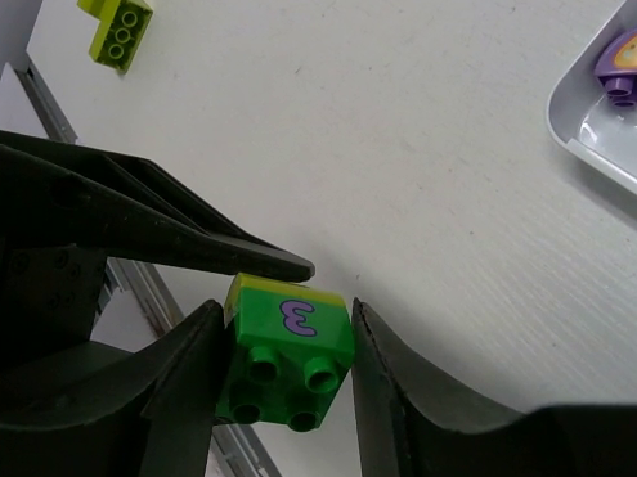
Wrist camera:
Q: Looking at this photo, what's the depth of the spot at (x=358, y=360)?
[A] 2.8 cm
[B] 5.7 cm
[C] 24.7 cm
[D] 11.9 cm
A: [D] 11.9 cm
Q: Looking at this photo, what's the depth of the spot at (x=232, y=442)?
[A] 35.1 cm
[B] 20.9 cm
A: [A] 35.1 cm
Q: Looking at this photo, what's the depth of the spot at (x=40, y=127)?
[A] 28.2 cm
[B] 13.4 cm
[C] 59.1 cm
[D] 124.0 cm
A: [C] 59.1 cm
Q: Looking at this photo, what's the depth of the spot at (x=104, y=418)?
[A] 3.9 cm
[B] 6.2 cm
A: [B] 6.2 cm
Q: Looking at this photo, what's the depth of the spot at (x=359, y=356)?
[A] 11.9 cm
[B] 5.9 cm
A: [A] 11.9 cm
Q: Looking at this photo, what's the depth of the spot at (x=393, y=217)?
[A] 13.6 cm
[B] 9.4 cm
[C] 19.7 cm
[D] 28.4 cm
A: [D] 28.4 cm
